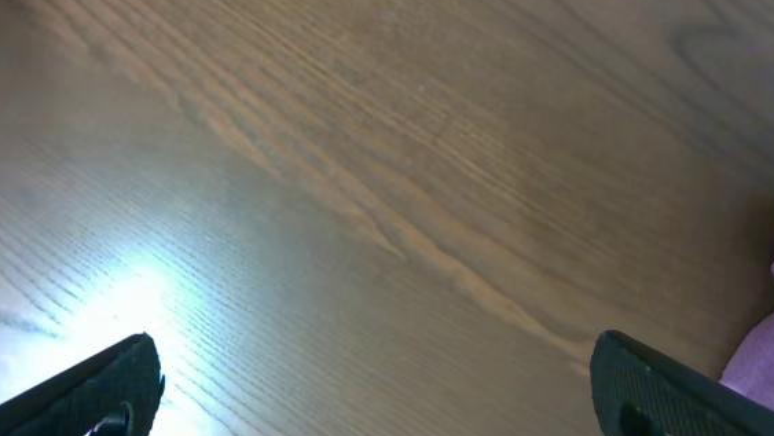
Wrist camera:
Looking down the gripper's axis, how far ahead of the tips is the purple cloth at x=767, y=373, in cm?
16.3

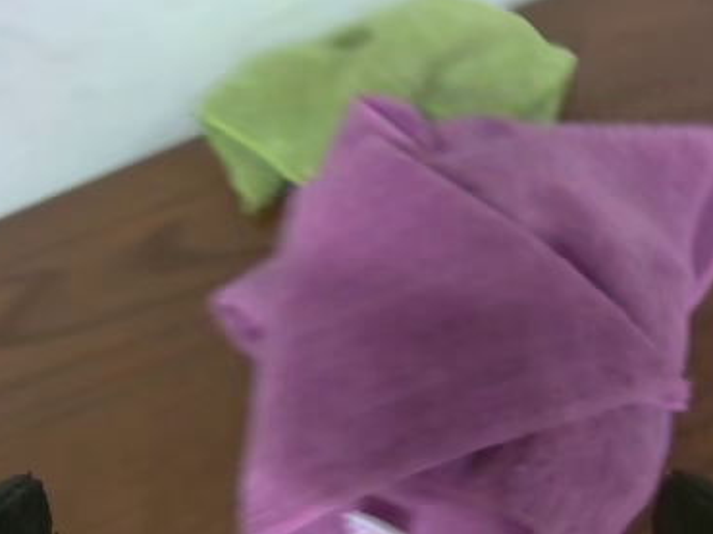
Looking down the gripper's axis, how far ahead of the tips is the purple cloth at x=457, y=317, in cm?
12.0

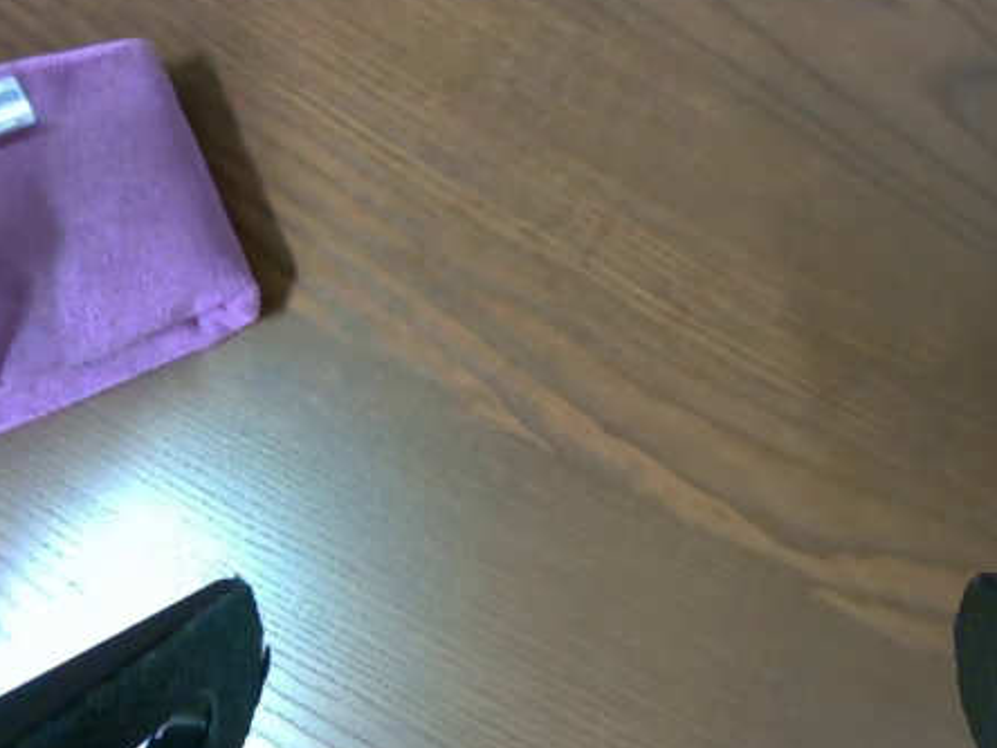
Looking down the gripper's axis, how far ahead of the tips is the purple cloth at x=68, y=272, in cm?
20.6

